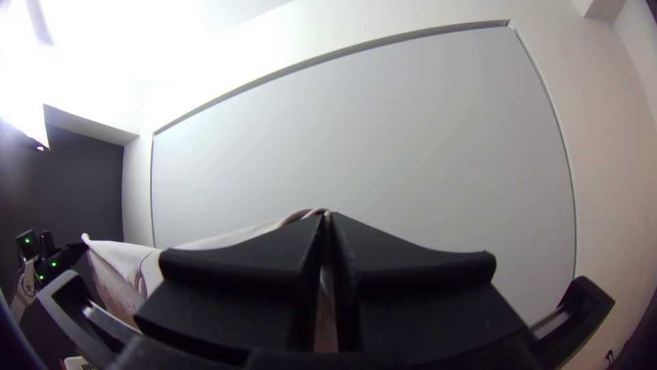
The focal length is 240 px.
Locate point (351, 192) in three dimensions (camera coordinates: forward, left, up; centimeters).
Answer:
(68.6, -6.6, -10.5)

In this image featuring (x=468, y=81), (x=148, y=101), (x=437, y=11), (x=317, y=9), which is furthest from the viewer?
(x=148, y=101)

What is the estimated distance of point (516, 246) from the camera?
0.49m

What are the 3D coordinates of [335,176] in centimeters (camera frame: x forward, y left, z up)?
(71.1, -1.8, -5.8)

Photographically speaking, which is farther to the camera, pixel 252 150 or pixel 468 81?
pixel 252 150

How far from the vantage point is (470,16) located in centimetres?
65.0

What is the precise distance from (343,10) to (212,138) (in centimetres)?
75.8

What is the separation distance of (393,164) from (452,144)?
18.7 cm

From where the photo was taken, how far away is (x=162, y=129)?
3.535 ft

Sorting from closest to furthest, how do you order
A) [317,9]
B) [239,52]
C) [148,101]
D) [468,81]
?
[468,81] < [317,9] < [239,52] < [148,101]

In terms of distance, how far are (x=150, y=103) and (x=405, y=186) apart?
1561 millimetres

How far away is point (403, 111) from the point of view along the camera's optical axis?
0.68 m

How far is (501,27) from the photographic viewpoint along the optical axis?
2.009 ft

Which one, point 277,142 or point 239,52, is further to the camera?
point 239,52

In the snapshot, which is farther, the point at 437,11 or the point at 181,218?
the point at 181,218

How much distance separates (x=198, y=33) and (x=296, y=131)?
870mm

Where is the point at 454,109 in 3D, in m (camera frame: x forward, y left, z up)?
(0.631, -0.378, 0.145)

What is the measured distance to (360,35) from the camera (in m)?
0.77

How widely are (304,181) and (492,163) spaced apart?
58.4cm

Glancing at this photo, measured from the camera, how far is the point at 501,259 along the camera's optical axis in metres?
0.50

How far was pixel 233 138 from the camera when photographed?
0.87 metres

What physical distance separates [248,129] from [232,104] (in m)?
0.16

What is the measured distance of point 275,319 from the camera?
32mm
